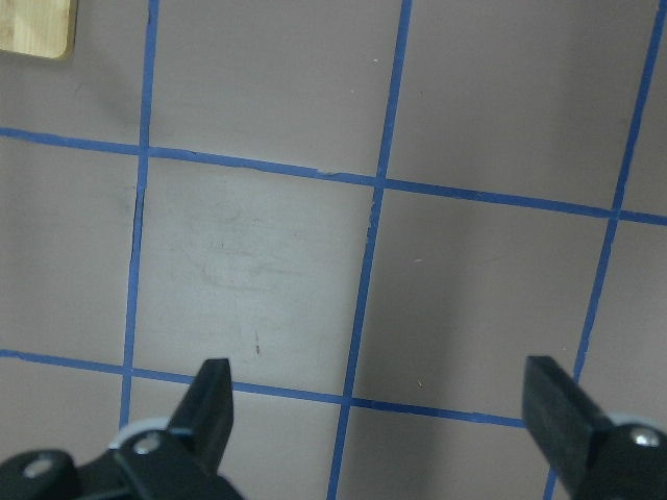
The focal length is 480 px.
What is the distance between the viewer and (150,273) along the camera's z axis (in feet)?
1.633

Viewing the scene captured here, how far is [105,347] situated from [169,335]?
0.225 feet

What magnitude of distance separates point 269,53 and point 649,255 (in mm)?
433

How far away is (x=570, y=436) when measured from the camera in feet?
0.359

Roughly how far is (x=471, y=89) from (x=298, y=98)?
170mm

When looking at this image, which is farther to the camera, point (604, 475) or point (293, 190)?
point (293, 190)

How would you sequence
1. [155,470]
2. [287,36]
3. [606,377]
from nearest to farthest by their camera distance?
[155,470], [287,36], [606,377]

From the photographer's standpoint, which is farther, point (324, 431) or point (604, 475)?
point (324, 431)

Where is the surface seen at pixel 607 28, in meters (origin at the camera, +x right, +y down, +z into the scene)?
(0.264, -0.218, 0.469)

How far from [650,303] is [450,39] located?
0.338 m

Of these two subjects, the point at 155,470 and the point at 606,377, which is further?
the point at 606,377

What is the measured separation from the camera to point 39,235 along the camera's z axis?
1.621 feet

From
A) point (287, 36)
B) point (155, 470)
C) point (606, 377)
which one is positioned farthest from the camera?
point (606, 377)

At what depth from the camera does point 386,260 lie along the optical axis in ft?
1.621

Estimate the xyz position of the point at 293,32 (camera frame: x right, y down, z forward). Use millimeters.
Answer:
(-42, -213, 470)

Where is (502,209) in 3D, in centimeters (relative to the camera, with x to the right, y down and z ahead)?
(16.8, -4.2, 48.8)

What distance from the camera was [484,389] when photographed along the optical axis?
508mm

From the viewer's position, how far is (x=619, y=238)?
490 mm

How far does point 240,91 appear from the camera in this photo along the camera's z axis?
476 mm

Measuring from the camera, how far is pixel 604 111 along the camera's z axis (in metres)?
0.477

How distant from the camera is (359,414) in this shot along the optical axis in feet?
1.681

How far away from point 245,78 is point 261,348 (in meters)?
0.273

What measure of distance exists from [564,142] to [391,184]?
0.579ft
